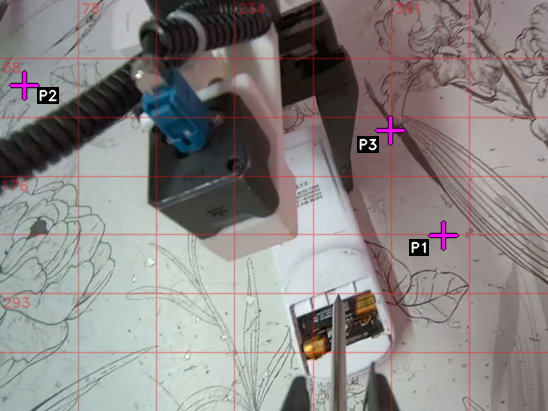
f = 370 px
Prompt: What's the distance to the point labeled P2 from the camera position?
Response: 36.2 centimetres

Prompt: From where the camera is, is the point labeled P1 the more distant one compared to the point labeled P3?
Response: no

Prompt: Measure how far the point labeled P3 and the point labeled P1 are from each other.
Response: 7.8 centimetres

